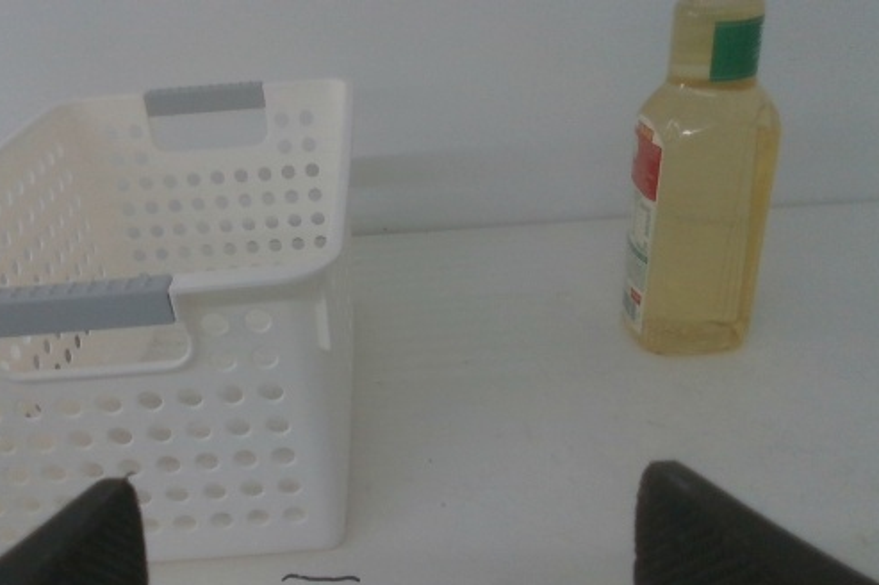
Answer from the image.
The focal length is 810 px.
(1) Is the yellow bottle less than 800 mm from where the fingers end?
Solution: Yes
